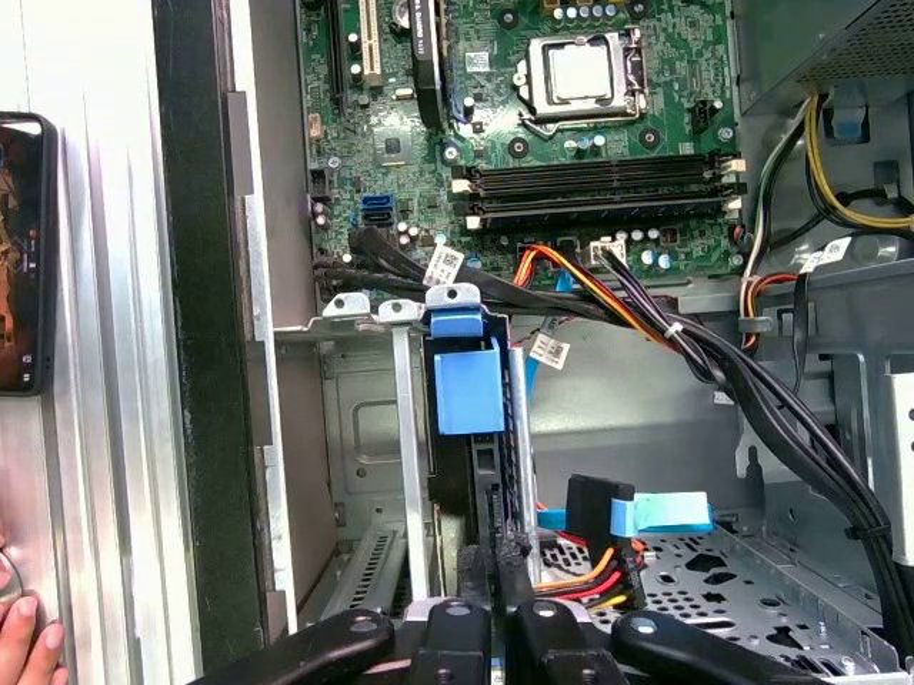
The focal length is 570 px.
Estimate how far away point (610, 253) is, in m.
0.291
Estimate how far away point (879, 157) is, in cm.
32.9
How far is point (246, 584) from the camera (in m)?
0.164
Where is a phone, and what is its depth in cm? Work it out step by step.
Location: (26, 134)
Edge pixels: (29, 114), (29, 394)
Size in the image = 394 - 114 = 280 px
True size: about 16.4 cm
Distance = focal length * true size / size in the image = 570 * 16.4 / 280 = 33.4 cm
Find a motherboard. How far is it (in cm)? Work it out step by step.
Location: (483, 127)
Edge pixels: (309, 139), (737, 139)
Size in the image = 737 - 309 = 428 px
True size: about 24.4 cm
Distance = focal length * true size / size in the image = 570 * 24.4 / 428 = 32.5 cm
